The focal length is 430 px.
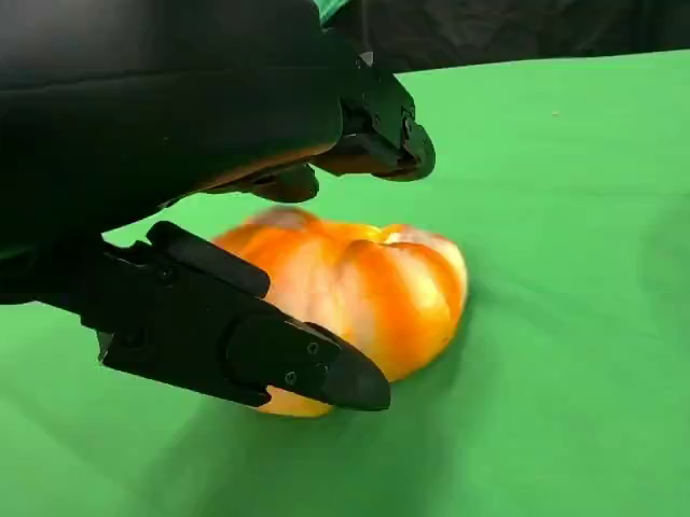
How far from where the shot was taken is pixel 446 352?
158mm

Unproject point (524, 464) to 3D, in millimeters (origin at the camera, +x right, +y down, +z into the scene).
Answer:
(48, 57, 117)

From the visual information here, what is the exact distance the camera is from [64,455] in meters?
0.17

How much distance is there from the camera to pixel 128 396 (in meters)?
0.18

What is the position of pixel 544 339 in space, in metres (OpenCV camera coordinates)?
(0.069, 0.028, 0.150)

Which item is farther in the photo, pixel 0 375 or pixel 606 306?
pixel 0 375

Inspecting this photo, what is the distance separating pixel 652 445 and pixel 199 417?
14.8 cm

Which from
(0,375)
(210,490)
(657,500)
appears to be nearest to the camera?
(657,500)

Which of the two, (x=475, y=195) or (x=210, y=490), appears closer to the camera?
(x=210, y=490)

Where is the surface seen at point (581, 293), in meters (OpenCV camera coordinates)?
(0.089, 0.013, 0.163)

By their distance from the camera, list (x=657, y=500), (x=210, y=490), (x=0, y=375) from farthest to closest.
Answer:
(x=0, y=375) > (x=210, y=490) > (x=657, y=500)

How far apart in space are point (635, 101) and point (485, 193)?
15.0 cm

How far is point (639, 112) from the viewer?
280mm

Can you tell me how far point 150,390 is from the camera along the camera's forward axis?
183mm

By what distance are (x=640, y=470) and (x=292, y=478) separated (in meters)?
0.10

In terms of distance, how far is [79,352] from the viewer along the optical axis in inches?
8.69

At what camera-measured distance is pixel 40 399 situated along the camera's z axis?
0.648 feet

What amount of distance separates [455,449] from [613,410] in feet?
0.15

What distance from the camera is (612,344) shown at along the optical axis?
14.1cm

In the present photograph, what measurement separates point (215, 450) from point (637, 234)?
192 mm

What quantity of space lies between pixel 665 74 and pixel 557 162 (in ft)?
0.51

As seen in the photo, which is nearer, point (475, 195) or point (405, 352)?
point (405, 352)

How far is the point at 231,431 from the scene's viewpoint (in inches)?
6.06
